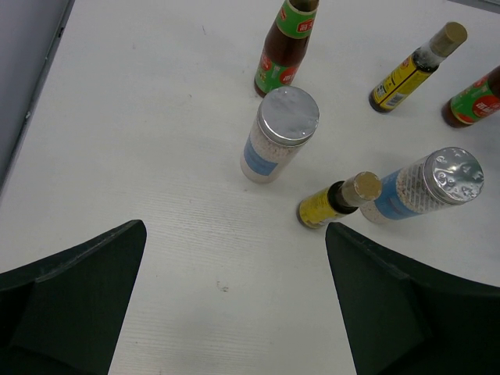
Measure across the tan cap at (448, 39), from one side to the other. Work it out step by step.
Physical span ≈ 2.7 cm
Edge pixels: (440, 31), (457, 48)
Apparent span = sqrt((457 - 440)^2 + (48 - 31)^2) = 24 px
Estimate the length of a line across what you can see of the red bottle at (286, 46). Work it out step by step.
Physical span ≈ 4.9 cm
Edge pixels: (265, 41), (305, 52)
Apparent span = sqrt((305 - 265)^2 + (52 - 41)^2) = 41 px
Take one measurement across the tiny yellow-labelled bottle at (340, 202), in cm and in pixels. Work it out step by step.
Physical span ≈ 3.3 cm
Edge pixels: (332, 185), (346, 215)
Apparent span = sqrt((346 - 332)^2 + (215 - 185)^2) = 33 px
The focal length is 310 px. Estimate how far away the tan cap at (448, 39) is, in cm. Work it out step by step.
Distance from the camera = focal length * physical span / apparent span = 310 * 2.7 / 24 = 34.9 cm
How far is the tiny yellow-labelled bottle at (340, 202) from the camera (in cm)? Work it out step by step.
Distance from the camera = focal length * physical span / apparent span = 310 * 3.3 / 33 = 31.0 cm
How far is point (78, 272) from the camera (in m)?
0.092
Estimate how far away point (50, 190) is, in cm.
37.3
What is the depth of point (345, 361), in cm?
37.5
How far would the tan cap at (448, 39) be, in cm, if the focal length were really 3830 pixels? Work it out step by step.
Distance from the camera = focal length * physical span / apparent span = 3830 * 2.7 / 24 = 430.9 cm
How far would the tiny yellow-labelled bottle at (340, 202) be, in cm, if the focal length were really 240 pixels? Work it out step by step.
Distance from the camera = focal length * physical span / apparent span = 240 * 3.3 / 33 = 24.0 cm
